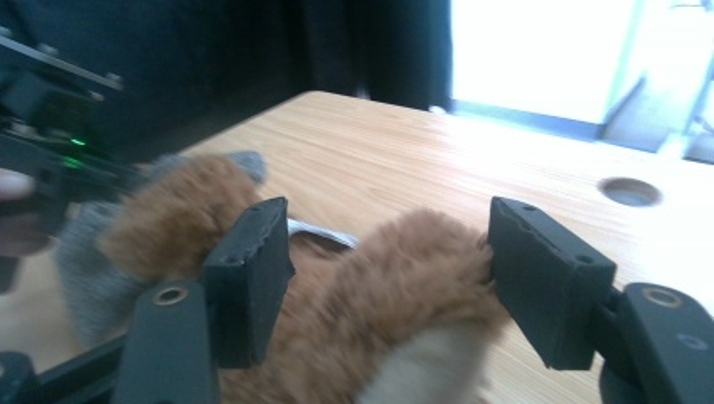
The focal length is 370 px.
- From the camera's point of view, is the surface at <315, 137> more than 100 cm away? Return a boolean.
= false
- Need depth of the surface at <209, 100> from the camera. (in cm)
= 106.3
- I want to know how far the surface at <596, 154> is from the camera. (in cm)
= 41.4
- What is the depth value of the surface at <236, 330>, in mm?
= 71
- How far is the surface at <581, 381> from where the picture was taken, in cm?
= 21.9
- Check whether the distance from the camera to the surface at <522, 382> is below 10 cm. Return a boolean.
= false
